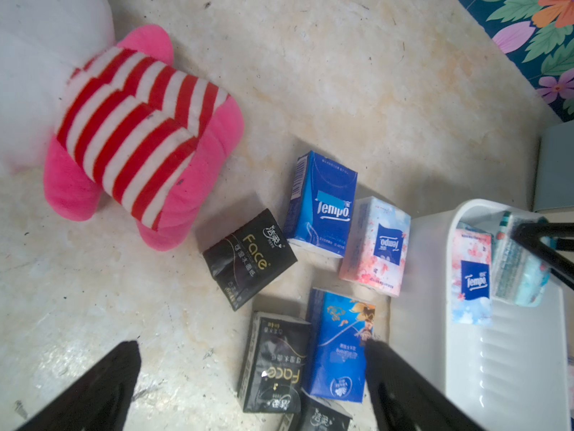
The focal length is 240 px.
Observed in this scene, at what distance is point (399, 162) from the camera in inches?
11.47

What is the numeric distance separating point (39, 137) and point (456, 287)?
0.296 metres

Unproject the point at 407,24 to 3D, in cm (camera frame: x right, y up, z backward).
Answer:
(14.8, 22.5, -32.6)

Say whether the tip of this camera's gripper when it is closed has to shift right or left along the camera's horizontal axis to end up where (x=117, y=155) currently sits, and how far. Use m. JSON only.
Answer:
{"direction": "left", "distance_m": 0.069}

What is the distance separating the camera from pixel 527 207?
0.396 m

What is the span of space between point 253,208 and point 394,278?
0.140 metres

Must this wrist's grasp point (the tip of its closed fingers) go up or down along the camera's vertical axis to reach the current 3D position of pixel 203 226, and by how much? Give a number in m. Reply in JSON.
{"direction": "up", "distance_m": 0.043}

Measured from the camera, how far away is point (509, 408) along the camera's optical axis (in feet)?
0.905

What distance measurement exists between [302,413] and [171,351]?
11.0cm

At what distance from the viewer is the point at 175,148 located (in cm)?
11.3

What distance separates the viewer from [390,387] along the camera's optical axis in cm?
8.6

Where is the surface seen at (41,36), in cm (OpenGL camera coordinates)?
(-11.2, 7.7, -9.6)

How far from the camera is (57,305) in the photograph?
139mm

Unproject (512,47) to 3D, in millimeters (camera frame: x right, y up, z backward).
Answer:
(352, 248, -432)

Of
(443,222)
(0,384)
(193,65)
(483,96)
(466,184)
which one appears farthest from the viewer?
(483,96)

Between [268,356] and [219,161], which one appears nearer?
[219,161]

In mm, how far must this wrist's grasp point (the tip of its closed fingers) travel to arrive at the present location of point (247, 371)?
102

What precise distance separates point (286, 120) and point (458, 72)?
282 mm

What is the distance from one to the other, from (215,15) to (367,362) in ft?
0.879

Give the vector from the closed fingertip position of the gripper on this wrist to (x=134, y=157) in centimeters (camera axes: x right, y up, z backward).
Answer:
(-6.1, 7.7, -1.3)

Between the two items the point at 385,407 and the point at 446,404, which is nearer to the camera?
the point at 446,404

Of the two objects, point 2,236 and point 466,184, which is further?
point 466,184

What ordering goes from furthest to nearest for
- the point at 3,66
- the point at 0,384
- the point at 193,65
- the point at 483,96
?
the point at 483,96
the point at 193,65
the point at 0,384
the point at 3,66

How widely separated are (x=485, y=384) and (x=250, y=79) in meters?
0.395

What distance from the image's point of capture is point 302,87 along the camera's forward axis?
0.800 feet

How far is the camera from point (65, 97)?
0.334ft

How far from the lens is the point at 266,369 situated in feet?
0.569
